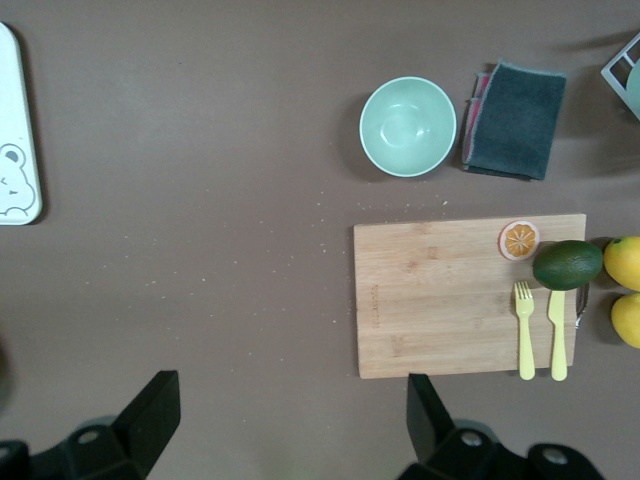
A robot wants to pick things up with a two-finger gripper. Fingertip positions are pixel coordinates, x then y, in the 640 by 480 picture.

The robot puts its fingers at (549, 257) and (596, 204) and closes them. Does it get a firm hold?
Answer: No

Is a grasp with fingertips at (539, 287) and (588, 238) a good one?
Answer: Yes

